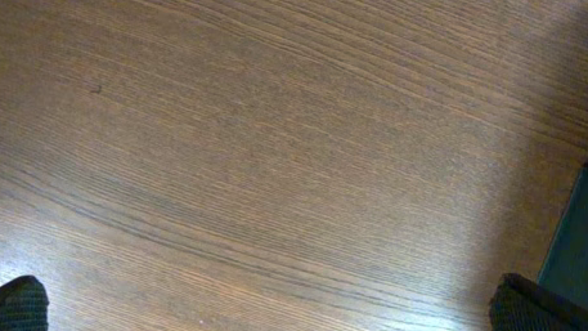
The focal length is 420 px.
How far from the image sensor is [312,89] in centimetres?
29.4

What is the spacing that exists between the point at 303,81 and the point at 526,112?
0.161 meters

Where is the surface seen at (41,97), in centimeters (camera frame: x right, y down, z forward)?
(-18.2, -4.9, 29.3)

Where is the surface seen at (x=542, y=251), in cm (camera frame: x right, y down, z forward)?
(18.5, 6.4, 31.6)

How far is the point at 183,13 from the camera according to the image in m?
0.284

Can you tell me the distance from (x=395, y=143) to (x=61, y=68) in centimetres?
24.5

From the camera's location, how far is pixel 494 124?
0.982 feet

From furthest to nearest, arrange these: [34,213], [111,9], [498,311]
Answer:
[34,213]
[111,9]
[498,311]

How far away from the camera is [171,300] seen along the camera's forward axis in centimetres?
32.0

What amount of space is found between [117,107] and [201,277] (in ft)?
0.459

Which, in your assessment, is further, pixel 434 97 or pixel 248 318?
pixel 248 318

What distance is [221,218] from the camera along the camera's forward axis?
1.014 ft

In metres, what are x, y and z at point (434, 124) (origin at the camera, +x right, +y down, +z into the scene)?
(0.100, -0.030, 0.299)

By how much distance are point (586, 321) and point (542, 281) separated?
28.6 cm

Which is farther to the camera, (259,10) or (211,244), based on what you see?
(211,244)

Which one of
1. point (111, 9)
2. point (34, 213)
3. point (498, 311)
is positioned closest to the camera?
point (498, 311)

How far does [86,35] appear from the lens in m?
0.286

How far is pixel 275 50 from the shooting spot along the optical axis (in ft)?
0.949

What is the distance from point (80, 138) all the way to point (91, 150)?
0.012 metres

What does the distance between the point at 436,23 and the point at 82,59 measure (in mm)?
249

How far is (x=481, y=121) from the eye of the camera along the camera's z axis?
29.9 cm

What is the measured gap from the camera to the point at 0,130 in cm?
29.7

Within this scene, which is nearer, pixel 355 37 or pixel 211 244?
pixel 355 37
